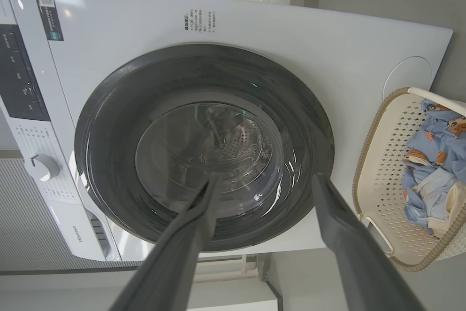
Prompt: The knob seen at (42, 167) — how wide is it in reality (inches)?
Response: Maybe 1.9 inches.

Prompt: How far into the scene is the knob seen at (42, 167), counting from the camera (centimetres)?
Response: Estimated at 40.1 centimetres.

